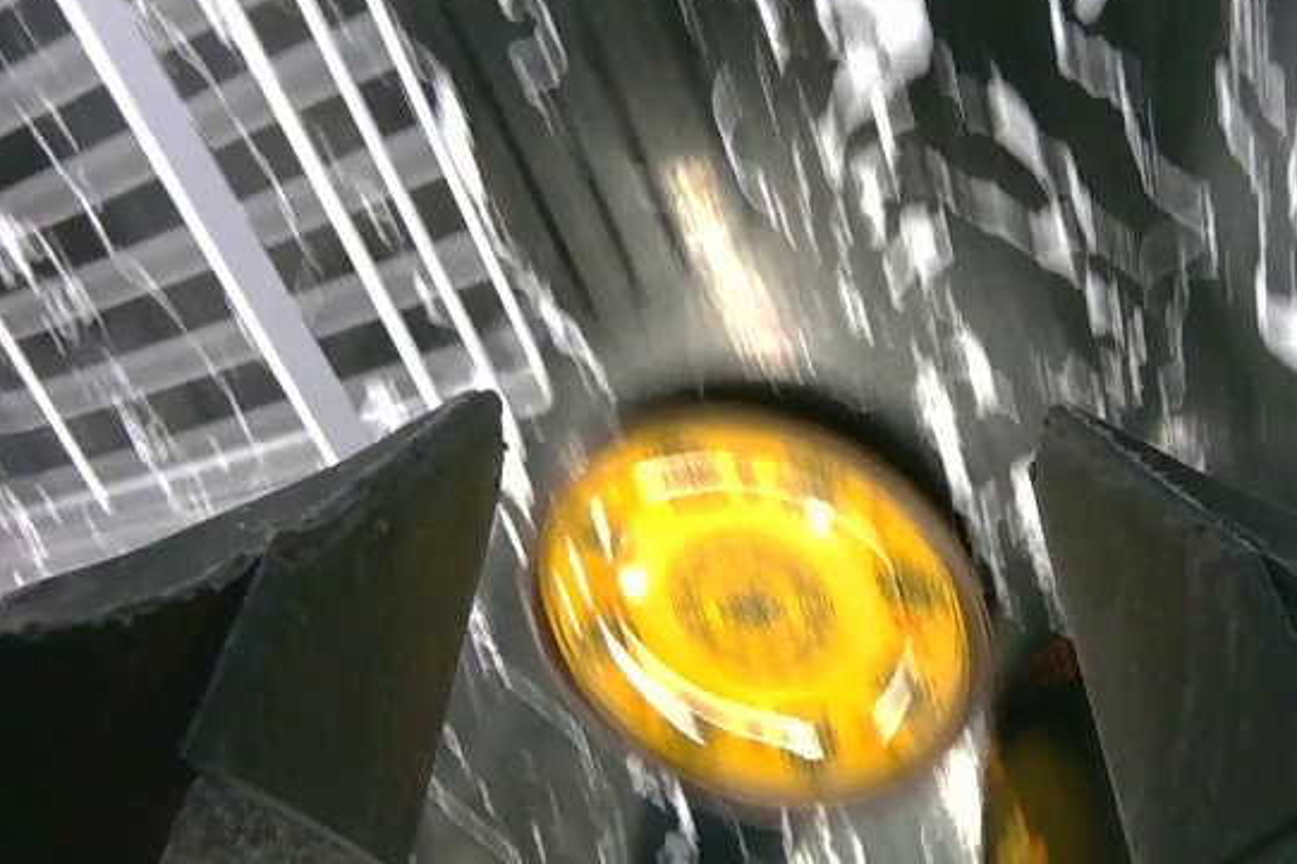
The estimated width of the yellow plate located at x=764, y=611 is 15 centimetres.
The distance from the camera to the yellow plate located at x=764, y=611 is 30 centimetres.
